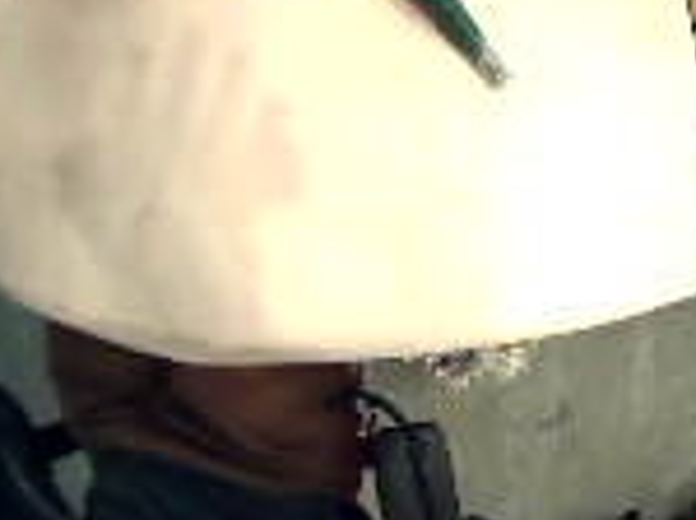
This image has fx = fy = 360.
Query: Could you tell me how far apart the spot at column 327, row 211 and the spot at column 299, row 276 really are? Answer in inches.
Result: around 1.4 inches
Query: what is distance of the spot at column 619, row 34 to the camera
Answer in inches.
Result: around 7.0 inches
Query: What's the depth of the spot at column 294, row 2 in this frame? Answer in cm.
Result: around 16.2 centimeters
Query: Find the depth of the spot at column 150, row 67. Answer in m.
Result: around 0.161 meters
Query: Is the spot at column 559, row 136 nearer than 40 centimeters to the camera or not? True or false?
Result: true
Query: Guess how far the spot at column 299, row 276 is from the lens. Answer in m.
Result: around 0.187 meters
